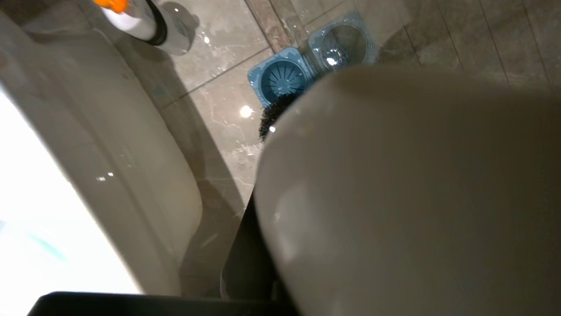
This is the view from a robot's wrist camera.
Input: I'm wondering how far point <160, 238> is from point <133, 181>. Use inches.
Output: 4.0in
Input: Depth check: which is nearer the camera, point <133, 181> or point <168, 152>?
Output: Point <133, 181>
Input: Compute the norm of the vector from point <168, 152> to point <67, 47>. Use inches.
Output: 10.6in
